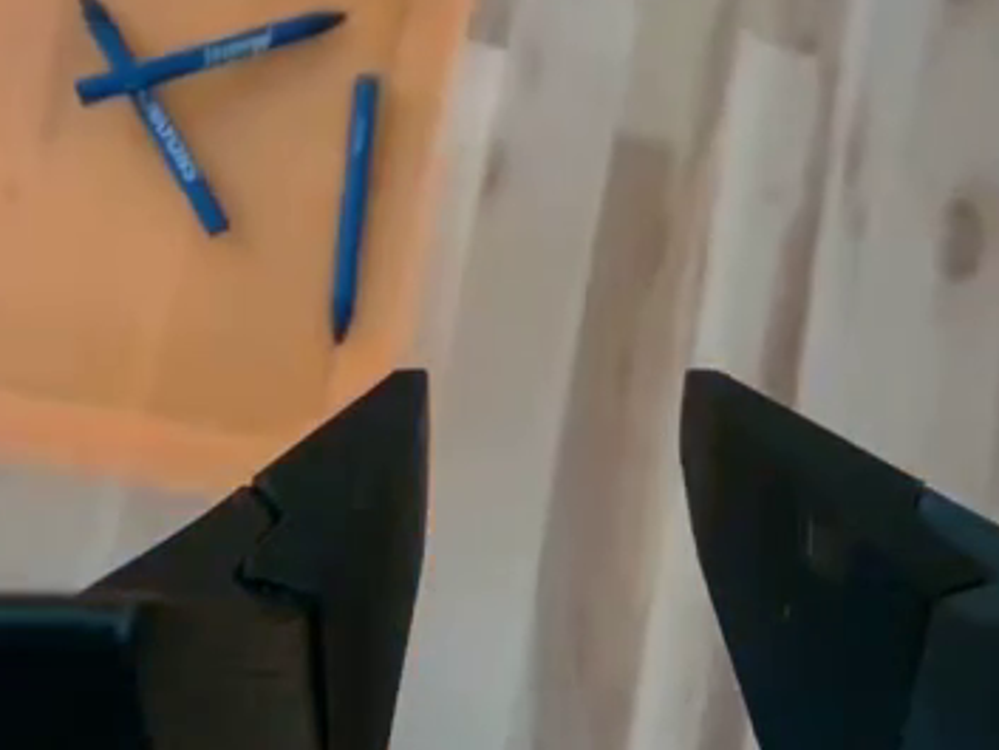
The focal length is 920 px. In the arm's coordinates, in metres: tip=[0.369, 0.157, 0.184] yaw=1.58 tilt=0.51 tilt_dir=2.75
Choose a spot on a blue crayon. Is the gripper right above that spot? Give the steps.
Blue crayon: pixel (157, 69)
Going straight down, the gripper lands at: (388, 387)
Error right in the image: about -0.075 m
Error up in the image: about 0.099 m
Image right, in the arm's axes = (cos(yaw), sin(yaw)) = (cos(1.58), sin(1.58)) = (-0.009, 1.000)
Image up, in the arm's axes = (-sin(yaw), cos(yaw)) = (-1.000, -0.009)
Move = error right * image right + error up * image up = -0.075 * (-0.009, 1.000) + 0.099 * (-1.000, -0.009) = (-0.098, -0.076) m
Goal = tip + move = (0.369, 0.157) + (-0.098, -0.076) = (0.271, 0.081) m
Distance to move = sqrt((-0.098)^2 + (-0.076)^2) = 0.124 m
Lined up (within 0.02 m)? 0.124 >= 0.02, so no
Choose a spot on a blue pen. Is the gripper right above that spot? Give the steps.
Blue pen: pixel (106, 35)
Going straight down, the gripper lands at: (388, 387)
Error right in the image: about -0.092 m
Error up in the image: about 0.111 m
Image right, in the arm's axes = (cos(yaw), sin(yaw)) = (cos(1.58), sin(1.58)) = (-0.009, 1.000)
Image up, in the arm's axes = (-sin(yaw), cos(yaw)) = (-1.000, -0.009)
Move = error right * image right + error up * image up = -0.092 * (-0.009, 1.000) + 0.111 * (-1.000, -0.009) = (-0.110, -0.093) m
Goal = tip + move = (0.369, 0.157) + (-0.110, -0.093) = (0.259, 0.064) m
Distance to move = sqrt((-0.110)^2 + (-0.093)^2) = 0.144 m
Lined up (within 0.02 m)? 0.144 >= 0.02, so no
